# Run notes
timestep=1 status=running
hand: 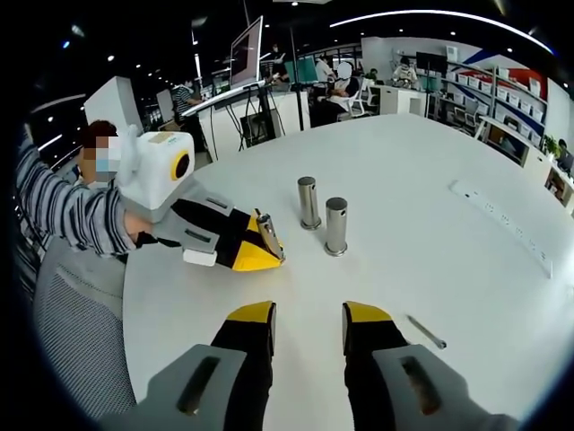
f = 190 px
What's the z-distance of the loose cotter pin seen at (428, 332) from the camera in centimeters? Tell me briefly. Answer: Somewhere near 12.2 centimeters.
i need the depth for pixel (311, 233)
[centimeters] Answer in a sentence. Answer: That's 23.5 centimeters.
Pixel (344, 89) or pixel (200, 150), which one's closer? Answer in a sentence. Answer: Pixel (344, 89) is closest.
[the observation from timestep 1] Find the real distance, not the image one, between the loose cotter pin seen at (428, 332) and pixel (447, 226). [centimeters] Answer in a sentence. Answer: It comes to 15.6 centimeters.
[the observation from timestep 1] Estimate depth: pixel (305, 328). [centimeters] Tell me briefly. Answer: 15.0 centimeters or so.
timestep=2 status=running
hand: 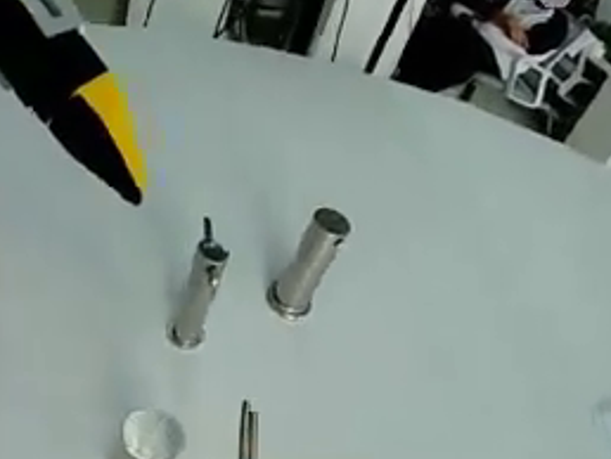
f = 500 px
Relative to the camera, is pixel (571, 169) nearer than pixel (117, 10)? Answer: Yep
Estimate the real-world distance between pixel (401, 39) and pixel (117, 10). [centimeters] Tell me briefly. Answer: Best guess: 144.6 centimeters.
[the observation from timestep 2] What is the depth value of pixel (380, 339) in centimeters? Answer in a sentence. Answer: That's 29.3 centimeters.
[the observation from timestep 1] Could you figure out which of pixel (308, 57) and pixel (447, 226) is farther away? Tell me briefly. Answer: Farther: pixel (308, 57)
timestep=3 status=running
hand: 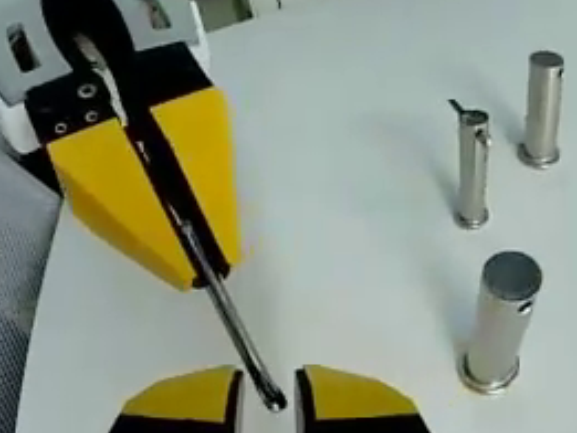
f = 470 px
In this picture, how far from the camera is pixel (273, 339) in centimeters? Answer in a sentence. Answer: Its depth is about 21.2 centimeters.
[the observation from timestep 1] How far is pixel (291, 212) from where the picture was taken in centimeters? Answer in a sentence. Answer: I'd estimate 27.0 centimeters.
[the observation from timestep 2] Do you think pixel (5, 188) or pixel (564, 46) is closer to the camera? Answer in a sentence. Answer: Pixel (5, 188) is closer.
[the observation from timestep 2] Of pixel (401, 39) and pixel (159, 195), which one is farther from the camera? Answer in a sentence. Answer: Pixel (401, 39) is farther.
